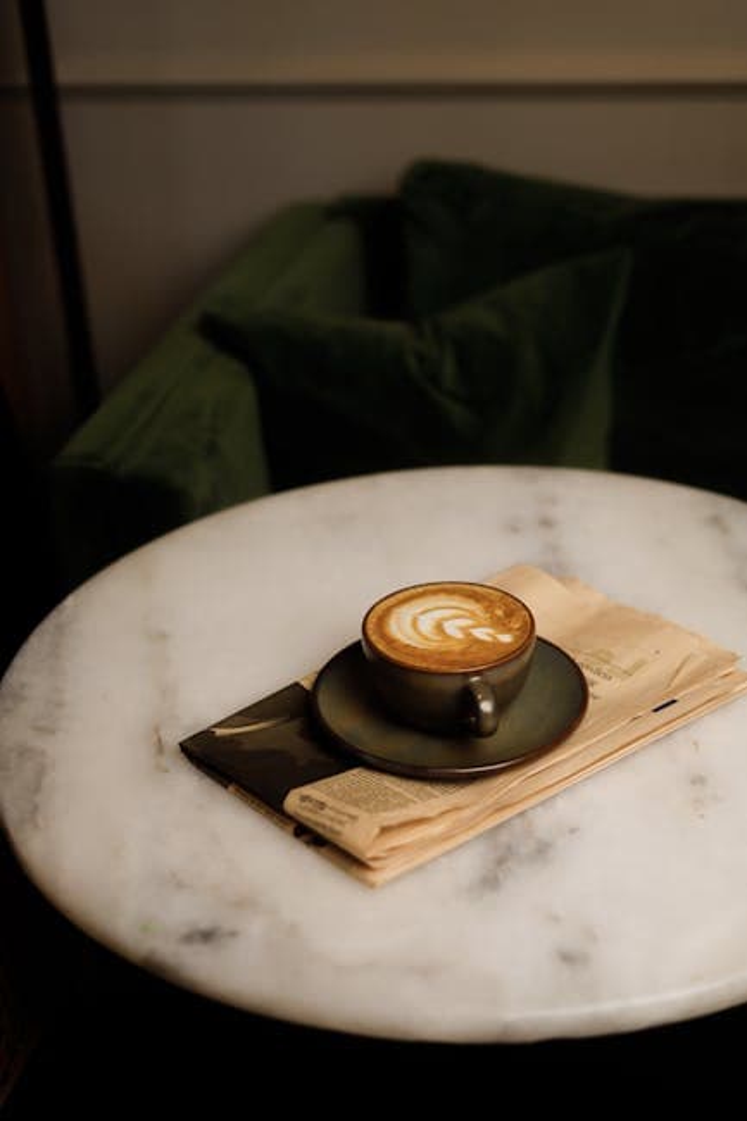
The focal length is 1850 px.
<question>Which sits closer to the camera, the coffee cup near (x=449, y=656) or point (x=739, y=571), in this frame? Tell me briefly.</question>
<answer>The coffee cup near (x=449, y=656), I think.</answer>
<question>Of point (x=21, y=935) and the coffee crema, which sits deeper in the scene? Tell me briefly.</question>
<answer>Point (x=21, y=935).</answer>
<question>What is the distance between the camera and the dark saucer near (x=451, y=756)? Answer in a sentence.</question>
<answer>That's 103.1 centimetres.</answer>
